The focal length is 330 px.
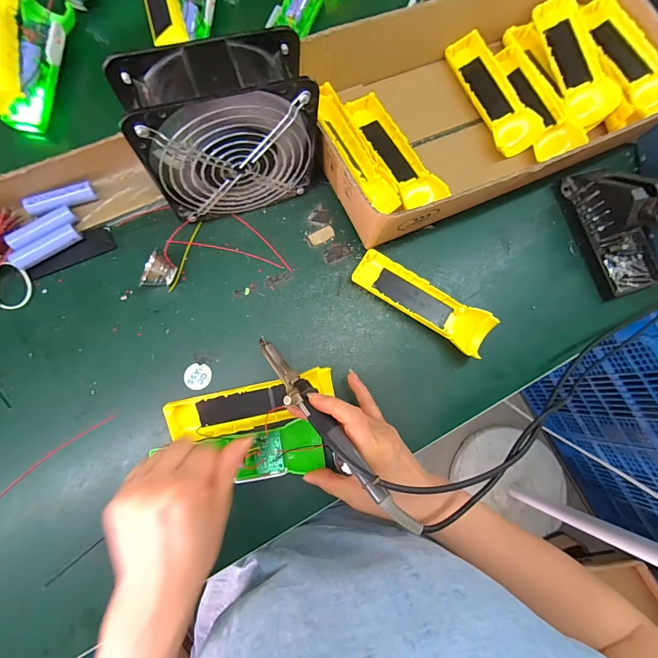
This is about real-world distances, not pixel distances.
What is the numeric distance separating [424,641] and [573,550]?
108.1cm

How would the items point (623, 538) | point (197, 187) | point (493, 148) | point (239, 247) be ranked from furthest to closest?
point (623, 538), point (493, 148), point (239, 247), point (197, 187)

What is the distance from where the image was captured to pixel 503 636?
0.18 meters

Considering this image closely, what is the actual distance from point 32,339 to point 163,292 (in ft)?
0.44

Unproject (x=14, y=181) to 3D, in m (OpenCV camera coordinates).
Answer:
(-0.303, -0.143, 0.317)

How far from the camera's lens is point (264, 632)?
0.629ft

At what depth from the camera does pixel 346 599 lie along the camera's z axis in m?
0.20

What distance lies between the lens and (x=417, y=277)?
36.8cm

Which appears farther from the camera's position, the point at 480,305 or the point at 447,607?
the point at 480,305

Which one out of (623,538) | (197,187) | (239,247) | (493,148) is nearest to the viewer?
(197,187)

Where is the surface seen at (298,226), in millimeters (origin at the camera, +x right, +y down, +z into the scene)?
(-36, -119, 384)

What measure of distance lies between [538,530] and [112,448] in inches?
47.31

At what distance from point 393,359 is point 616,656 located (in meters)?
0.28

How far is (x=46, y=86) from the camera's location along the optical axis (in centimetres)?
37.8

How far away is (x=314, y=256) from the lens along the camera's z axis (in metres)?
0.38

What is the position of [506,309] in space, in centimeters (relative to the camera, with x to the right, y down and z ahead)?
(21.2, -2.3, 39.3)

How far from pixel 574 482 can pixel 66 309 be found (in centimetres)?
140.4

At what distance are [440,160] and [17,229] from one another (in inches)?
19.44

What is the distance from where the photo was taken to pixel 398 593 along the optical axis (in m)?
0.20

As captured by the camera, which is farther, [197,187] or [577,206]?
[577,206]

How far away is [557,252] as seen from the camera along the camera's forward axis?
1.359ft

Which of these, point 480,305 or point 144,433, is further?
point 480,305

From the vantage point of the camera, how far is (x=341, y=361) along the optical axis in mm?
362
